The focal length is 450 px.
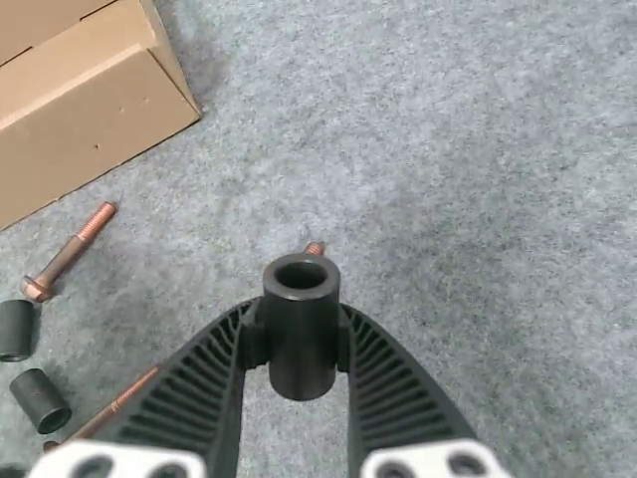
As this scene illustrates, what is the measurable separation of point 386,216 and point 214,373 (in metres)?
0.169

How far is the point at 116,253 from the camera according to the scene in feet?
0.936

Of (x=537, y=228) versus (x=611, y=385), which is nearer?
(x=611, y=385)

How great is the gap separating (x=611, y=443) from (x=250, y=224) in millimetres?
203

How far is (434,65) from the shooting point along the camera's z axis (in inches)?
11.23

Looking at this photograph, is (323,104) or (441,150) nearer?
(441,150)

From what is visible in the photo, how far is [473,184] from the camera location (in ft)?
0.806

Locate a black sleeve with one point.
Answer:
[301, 289]

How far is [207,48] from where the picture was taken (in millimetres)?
345

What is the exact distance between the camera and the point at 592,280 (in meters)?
0.212

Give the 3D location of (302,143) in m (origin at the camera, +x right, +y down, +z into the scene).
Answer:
(-0.008, -0.056, 0.285)

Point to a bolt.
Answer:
(69, 254)

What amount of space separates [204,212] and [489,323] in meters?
0.174

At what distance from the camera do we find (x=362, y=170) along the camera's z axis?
26.6cm

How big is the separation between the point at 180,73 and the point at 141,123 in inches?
1.66

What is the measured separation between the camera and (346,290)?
239 millimetres

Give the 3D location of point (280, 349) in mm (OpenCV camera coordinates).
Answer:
(-9, 31, 119)

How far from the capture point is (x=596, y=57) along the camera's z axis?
0.260m

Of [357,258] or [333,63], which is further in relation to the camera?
[333,63]
